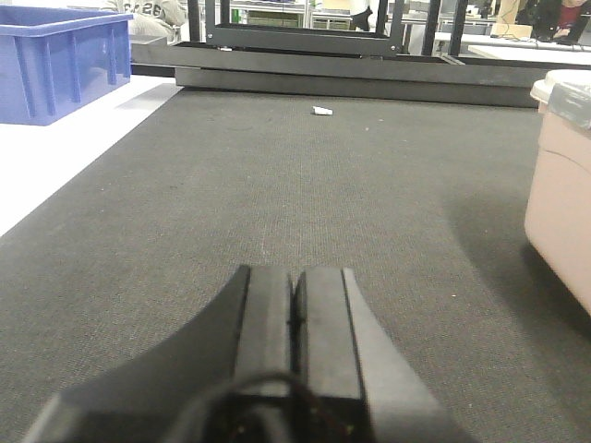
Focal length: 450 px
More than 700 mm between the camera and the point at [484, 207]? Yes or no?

no

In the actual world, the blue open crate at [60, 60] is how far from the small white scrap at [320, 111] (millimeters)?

About 459 mm apart.

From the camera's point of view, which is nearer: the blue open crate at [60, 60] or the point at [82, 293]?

The nearer one is the point at [82, 293].

